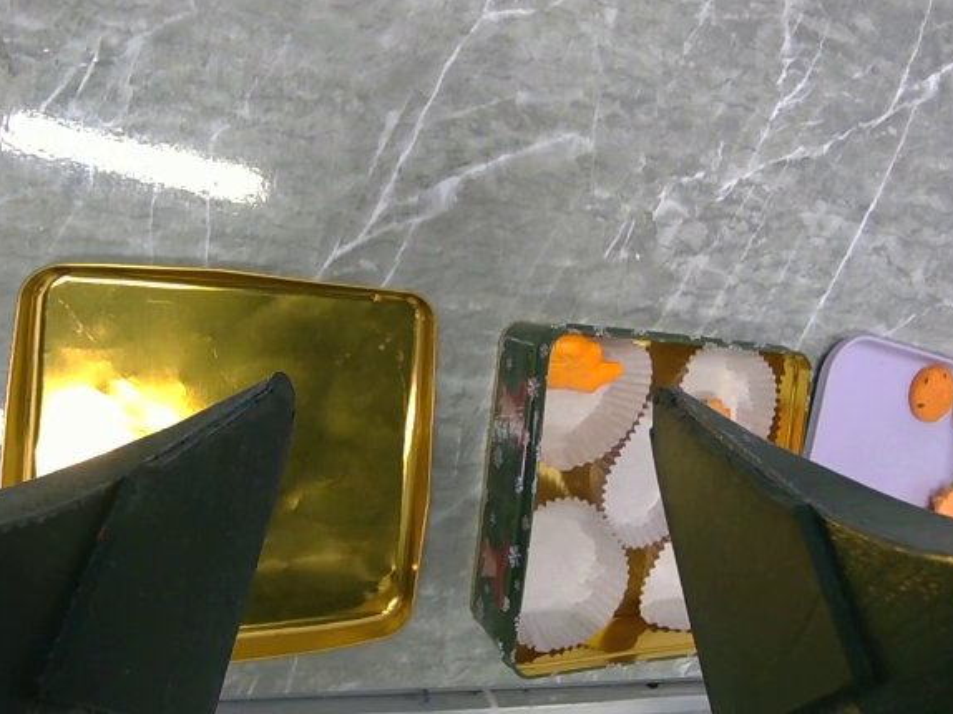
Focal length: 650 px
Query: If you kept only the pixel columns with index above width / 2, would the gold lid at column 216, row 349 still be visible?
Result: no
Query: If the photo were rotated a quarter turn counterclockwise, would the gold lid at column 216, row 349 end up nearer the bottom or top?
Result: bottom
